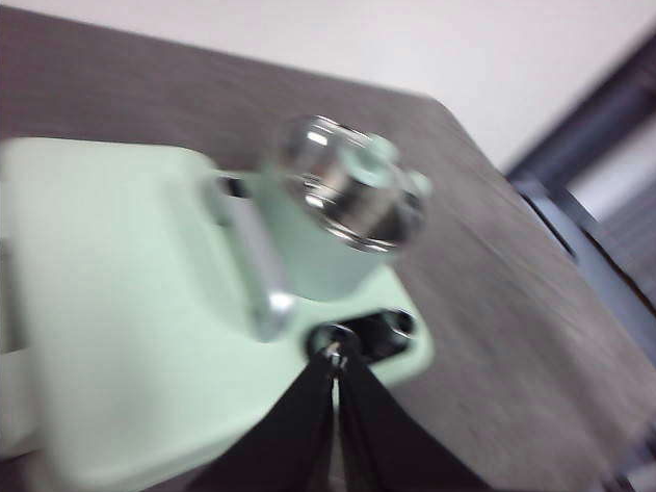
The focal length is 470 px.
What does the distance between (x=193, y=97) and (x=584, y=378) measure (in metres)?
0.680

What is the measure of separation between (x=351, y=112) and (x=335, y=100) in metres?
0.037

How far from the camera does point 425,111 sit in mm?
1029

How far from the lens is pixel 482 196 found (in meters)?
0.902

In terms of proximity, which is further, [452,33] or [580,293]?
[452,33]

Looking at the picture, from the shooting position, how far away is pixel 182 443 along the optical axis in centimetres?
27.6

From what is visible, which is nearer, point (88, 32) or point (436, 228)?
point (88, 32)

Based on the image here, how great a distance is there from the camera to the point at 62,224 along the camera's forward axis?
32.1cm

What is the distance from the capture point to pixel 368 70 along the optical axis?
93.8 centimetres

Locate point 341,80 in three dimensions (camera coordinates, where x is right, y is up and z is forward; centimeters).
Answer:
(2.6, 31.8, 91.0)

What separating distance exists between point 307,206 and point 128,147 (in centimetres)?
15.9

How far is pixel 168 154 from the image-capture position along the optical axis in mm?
414

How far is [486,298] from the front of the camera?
690mm

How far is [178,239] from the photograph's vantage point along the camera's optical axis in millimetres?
358

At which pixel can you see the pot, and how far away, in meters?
[328, 237], 0.374 meters

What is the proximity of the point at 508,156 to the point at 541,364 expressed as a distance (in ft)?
3.468

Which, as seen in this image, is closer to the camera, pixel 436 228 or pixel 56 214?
pixel 56 214

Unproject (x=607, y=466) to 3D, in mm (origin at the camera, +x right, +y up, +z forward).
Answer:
(351, -277, 588)
